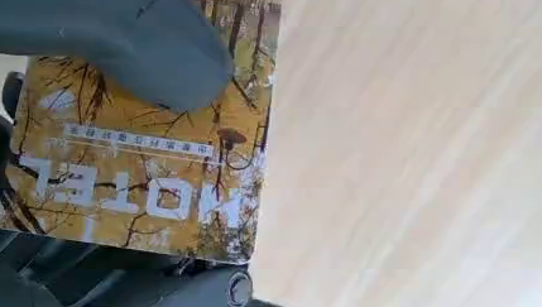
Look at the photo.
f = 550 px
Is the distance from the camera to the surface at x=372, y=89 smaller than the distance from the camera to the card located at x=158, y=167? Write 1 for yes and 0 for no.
0
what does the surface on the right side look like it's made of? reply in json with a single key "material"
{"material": "light wood or wood-look laminate"}
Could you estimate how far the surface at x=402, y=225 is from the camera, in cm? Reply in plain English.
The depth at the surface at x=402, y=225 is 30.2 cm.
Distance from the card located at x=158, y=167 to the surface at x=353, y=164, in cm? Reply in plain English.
The actual distance between the surface at x=353, y=164 and the card located at x=158, y=167 is close to 17.2 cm.
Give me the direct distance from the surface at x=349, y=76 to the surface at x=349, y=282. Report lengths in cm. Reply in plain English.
The direct distance between the surface at x=349, y=76 and the surface at x=349, y=282 works out to 11.9 cm.
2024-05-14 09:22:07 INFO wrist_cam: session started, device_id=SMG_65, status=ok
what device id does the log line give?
SMG_65
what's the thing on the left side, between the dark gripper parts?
it's a flat, yellowish card-like item printed with bare branches and big white letters.
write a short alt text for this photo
a dark robot gripper holds a flat printed item over a pale surface.
